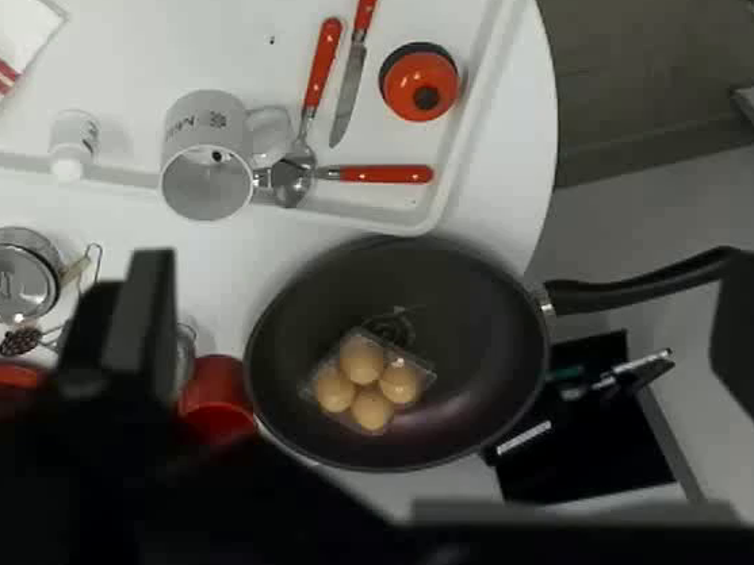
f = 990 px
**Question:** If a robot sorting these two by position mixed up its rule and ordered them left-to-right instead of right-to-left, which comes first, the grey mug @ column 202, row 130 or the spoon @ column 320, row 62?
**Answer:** the grey mug

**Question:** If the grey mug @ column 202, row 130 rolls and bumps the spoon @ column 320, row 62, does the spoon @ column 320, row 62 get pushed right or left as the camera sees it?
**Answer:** right

